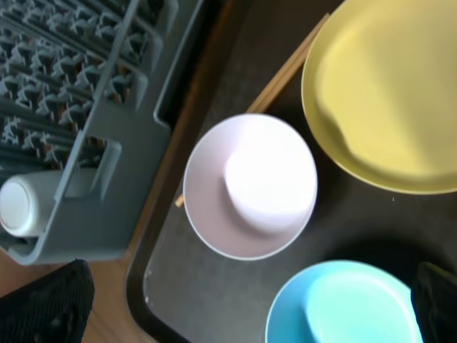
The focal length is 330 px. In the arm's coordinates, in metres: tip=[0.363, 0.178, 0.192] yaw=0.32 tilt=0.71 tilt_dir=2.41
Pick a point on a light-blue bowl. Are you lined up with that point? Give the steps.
Light-blue bowl: pixel (341, 311)
Spot straight below the gripper: (342, 250)
Error right in the picture ≈ -0.002 m
Error up in the picture ≈ -0.048 m
Picture right, in the arm's axes = (cos(yaw), sin(yaw)) = (cos(0.32), sin(0.32)) = (0.949, 0.315)
Picture up, in the arm's axes = (-sin(yaw), cos(yaw)) = (-0.315, 0.949)
Move = error right · picture right + error up · picture up = -0.002 · (0.949, 0.315) + (-0.048) · (-0.315, 0.949) = (0.013, -0.046) m
Target = tip + move = (0.363, 0.178) + (0.013, -0.046) = (0.376, 0.132) m
Distance to move = √(0.013² + (-0.046)²) = 0.048 m
Lined up (within 0.02 m)? 0.048 ≥ 0.02, so no
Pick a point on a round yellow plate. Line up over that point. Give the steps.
Round yellow plate: pixel (436, 77)
Spot straight below the gripper: (342, 250)
Error right in the picture ≈ 0.082 m
Error up in the picture ≈ 0.139 m
Picture right, in the arm's axes = (cos(yaw), sin(yaw)) = (cos(0.32), sin(0.32)) = (0.949, 0.315)
Picture up, in the arm's axes = (-sin(yaw), cos(yaw)) = (-0.315, 0.949)
Move = error right · picture right + error up · picture up = 0.082 · (0.949, 0.315) + 0.139 · (-0.315, 0.949) = (0.034, 0.158) m
Target = tip + move = (0.363, 0.178) + (0.034, 0.158) = (0.397, 0.336) m
Distance to move = √(0.034² + 0.158²) = 0.162 m
Lined up before the move (within 0.02 m)? 0.162 ≥ 0.02, so no
